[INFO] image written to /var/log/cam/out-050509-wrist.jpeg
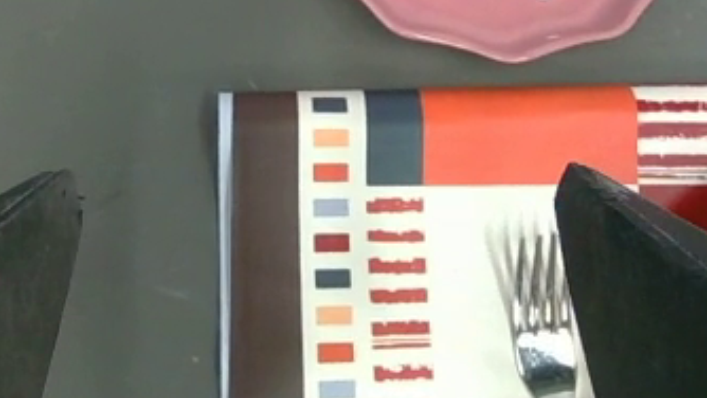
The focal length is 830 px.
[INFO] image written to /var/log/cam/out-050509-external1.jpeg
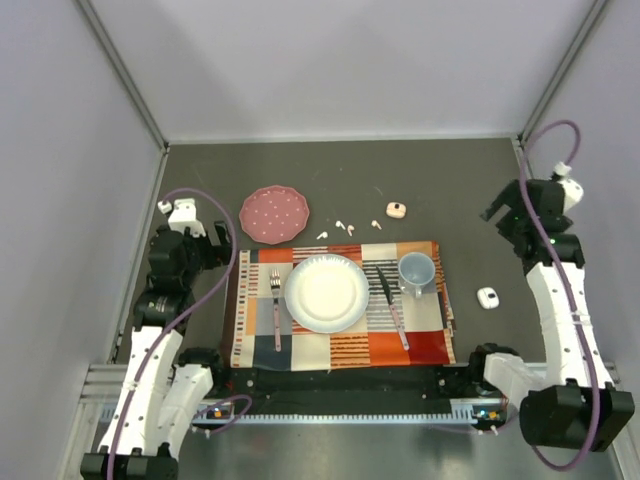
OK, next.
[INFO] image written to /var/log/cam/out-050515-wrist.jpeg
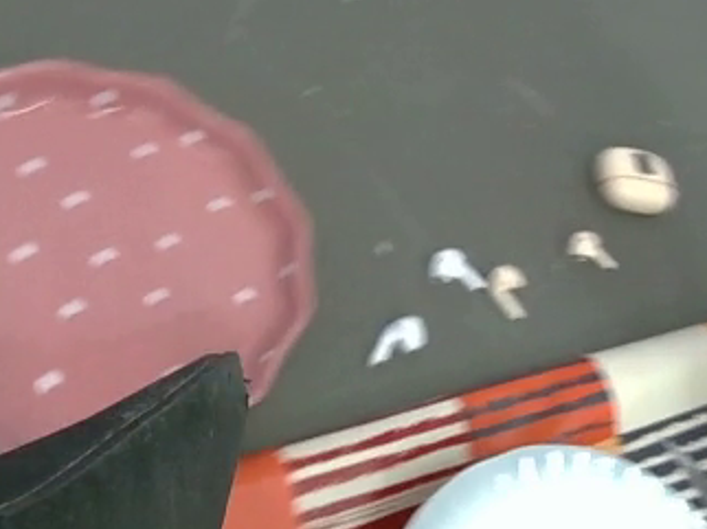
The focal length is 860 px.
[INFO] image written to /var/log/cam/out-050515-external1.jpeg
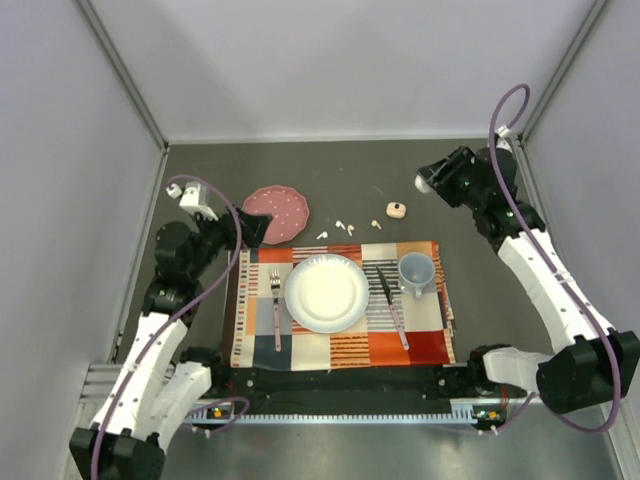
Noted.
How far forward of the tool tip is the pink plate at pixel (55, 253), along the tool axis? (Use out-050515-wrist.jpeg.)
6.3in
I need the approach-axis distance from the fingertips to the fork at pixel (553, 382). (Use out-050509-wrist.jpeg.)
1.5in
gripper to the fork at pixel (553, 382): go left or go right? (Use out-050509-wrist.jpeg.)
right
